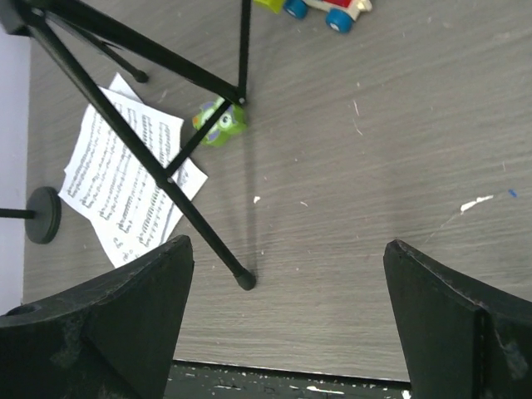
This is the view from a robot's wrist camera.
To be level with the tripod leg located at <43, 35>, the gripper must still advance 0.160 metres.
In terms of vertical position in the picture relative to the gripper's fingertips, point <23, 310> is further down.
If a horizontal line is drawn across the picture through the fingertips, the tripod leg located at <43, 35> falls above it.
